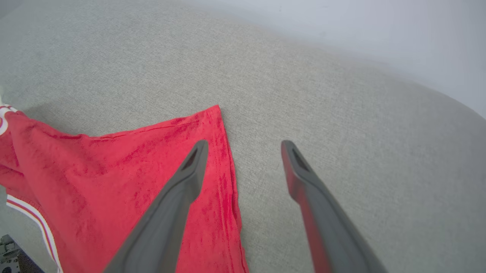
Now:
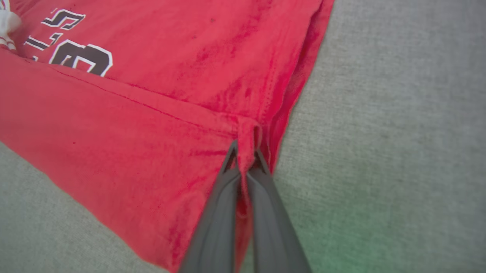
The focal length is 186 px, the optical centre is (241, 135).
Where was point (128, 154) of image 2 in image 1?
hidden
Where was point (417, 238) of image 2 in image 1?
[306, 246]
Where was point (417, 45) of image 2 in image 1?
[329, 163]
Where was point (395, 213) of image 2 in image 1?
[300, 234]
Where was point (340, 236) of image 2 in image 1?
[277, 240]
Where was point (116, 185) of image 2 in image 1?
hidden
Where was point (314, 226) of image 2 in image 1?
[268, 234]
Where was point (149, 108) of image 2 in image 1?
hidden
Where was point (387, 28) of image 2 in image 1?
[319, 151]
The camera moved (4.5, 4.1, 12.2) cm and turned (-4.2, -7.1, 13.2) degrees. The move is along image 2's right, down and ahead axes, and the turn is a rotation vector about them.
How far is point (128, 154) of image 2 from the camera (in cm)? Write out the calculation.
Match in image 1: hidden, so can't triangulate
Depth by eye ≈ 11.6 cm
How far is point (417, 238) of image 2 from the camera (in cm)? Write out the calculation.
Match in image 1: (306, 246)
Lens distortion: too large to triangulate
Depth by eye ≈ 7.7 cm
